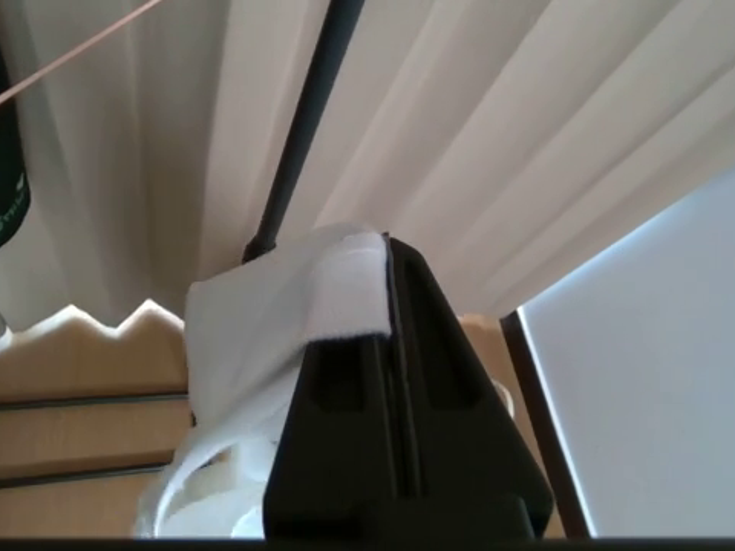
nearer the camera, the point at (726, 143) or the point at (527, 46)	The point at (527, 46)
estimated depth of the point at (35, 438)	104 cm
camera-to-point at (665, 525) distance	114 cm
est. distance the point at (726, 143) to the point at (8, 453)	159 cm
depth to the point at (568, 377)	142 cm
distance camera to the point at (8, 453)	101 cm
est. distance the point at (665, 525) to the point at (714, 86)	93 cm
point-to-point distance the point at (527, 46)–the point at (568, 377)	100 cm
